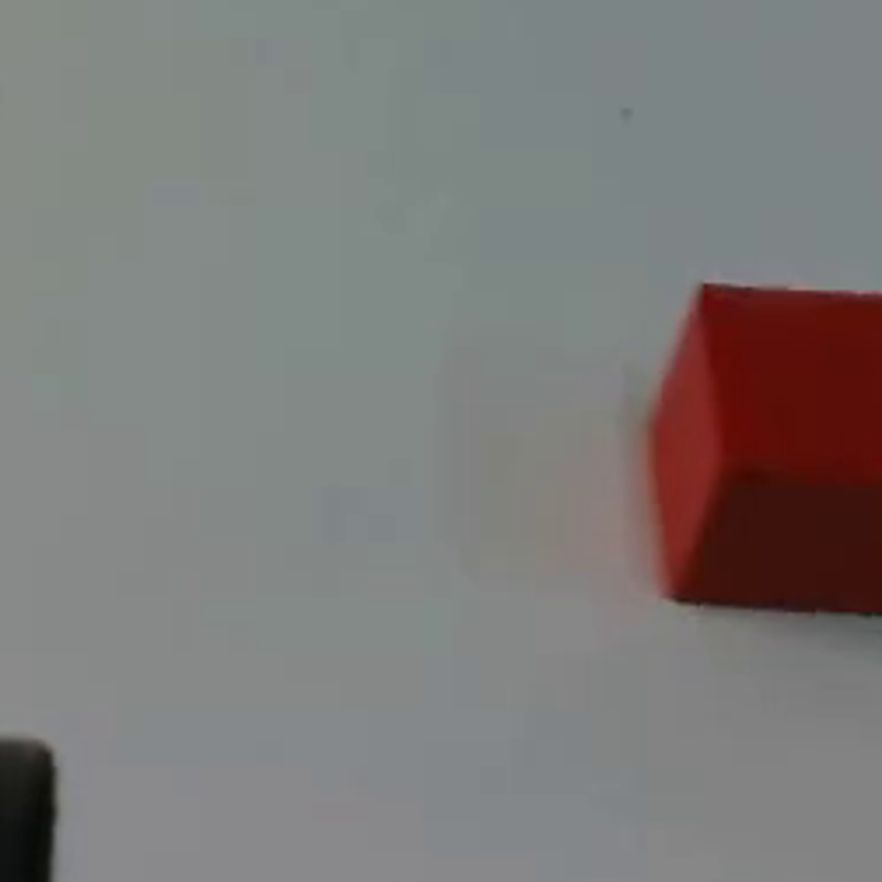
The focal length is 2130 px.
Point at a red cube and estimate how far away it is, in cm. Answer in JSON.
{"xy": [810, 446], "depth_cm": 43.1}
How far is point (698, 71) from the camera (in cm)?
58.1
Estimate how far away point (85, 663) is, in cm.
45.2
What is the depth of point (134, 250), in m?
0.530
